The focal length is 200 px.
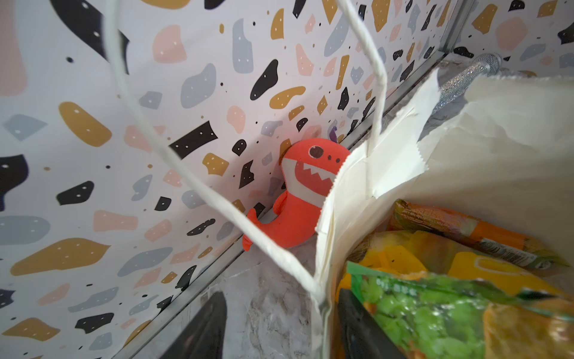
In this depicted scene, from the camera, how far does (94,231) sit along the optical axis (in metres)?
0.20

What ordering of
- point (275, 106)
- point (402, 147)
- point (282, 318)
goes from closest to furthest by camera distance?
point (402, 147)
point (275, 106)
point (282, 318)

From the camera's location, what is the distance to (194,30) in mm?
167

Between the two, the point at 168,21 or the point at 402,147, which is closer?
the point at 402,147

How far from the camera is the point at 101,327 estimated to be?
275mm

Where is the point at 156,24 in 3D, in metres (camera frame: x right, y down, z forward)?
(-0.094, -0.115, 0.150)

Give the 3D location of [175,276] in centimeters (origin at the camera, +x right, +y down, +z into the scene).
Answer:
(-17.5, 13.3, 32.7)

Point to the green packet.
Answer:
(419, 310)

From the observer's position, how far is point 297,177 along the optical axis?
30.7 centimetres

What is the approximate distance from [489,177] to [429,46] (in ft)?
1.72

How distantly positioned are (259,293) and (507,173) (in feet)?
1.02

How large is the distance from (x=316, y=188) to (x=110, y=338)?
37.1 cm

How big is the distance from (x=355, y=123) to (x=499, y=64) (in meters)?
0.29

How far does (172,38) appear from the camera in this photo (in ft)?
0.53

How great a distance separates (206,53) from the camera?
7.21 inches

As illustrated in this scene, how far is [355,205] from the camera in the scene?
0.14 m

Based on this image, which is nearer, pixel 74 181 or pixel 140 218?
pixel 74 181

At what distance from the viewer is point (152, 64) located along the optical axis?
0.16 meters
